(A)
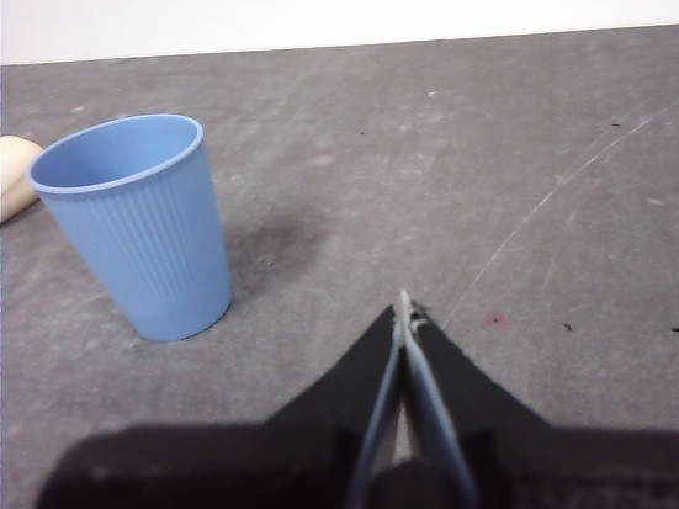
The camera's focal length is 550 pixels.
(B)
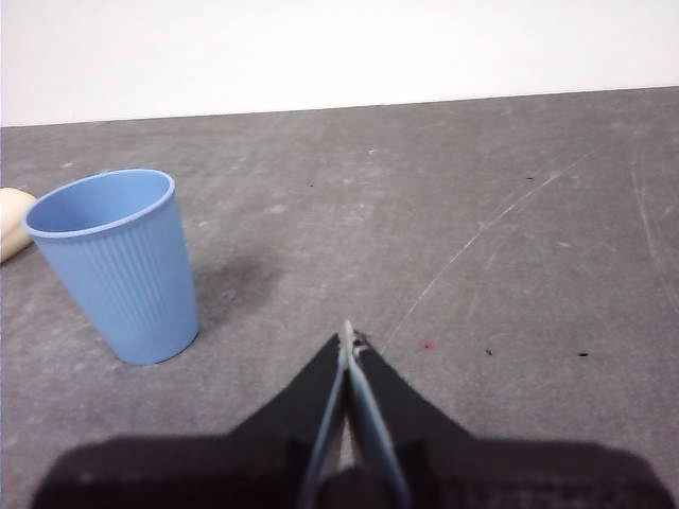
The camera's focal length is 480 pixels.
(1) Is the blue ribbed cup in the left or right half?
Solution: left
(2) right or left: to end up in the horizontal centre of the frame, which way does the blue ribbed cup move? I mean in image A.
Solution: right
